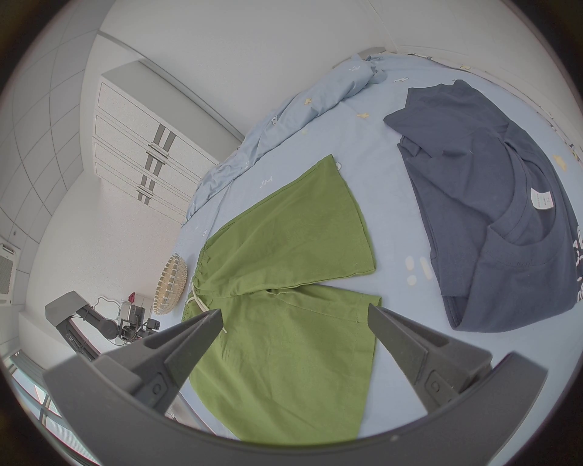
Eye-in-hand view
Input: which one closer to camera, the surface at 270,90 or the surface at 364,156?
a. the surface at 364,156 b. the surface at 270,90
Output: a. the surface at 364,156
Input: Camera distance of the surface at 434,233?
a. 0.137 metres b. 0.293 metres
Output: a. 0.137 metres
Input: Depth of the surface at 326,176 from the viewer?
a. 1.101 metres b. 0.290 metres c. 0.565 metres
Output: b. 0.290 metres
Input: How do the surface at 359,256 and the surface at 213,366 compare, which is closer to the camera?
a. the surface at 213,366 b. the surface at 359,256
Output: b. the surface at 359,256
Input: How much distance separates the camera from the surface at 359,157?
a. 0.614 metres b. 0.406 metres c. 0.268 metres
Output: c. 0.268 metres
